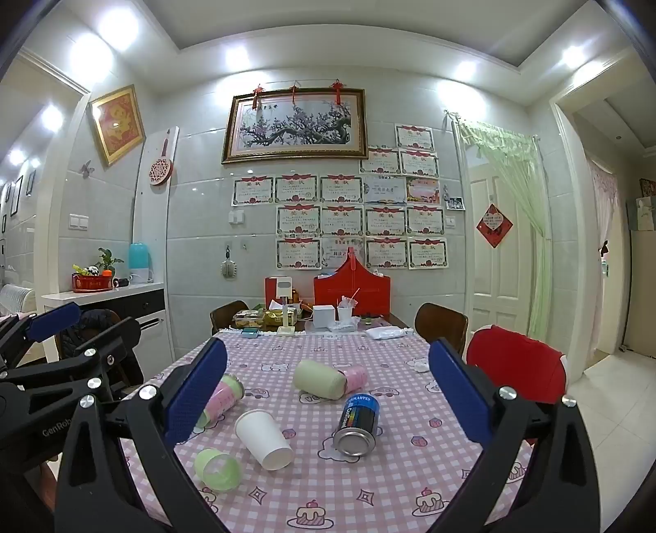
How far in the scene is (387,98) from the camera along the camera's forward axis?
4.855 feet

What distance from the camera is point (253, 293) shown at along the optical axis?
4.991 feet

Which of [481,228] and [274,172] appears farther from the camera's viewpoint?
[481,228]

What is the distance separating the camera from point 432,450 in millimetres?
303

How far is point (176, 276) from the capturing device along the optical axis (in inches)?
59.84

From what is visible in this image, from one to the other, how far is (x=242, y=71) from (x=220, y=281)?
1631 mm

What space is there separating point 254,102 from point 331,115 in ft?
1.86

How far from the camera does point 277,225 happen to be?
59.43 inches

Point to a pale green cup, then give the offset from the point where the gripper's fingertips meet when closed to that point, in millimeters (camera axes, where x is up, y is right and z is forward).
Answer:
(320,379), offset (-196, -13, 364)

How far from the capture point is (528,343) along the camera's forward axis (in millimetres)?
518

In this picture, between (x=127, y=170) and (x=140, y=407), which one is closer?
(x=140, y=407)

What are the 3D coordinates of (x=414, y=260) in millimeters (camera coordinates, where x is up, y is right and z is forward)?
(47, 546, 1511)

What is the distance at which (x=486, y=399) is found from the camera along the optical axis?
0.07 m

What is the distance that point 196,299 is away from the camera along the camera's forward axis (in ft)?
5.00

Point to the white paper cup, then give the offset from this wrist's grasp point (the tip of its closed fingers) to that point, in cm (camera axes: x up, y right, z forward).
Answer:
[263,439], offset (-20.6, -9.0, 16.3)

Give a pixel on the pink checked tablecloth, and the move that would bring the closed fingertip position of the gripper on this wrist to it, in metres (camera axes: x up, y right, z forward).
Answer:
(410, 472), offset (-0.259, 0.121, 0.134)

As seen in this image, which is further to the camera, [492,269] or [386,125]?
[492,269]

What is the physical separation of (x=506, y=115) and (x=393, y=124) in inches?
46.24

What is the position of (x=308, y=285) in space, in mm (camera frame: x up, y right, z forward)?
(-102, -109, 1517)

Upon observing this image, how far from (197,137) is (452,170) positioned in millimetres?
1826

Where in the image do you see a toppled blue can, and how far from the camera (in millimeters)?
(358, 422), 324 millimeters

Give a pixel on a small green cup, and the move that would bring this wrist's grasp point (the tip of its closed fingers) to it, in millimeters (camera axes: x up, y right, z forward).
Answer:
[217, 468], offset (-225, -142, 100)
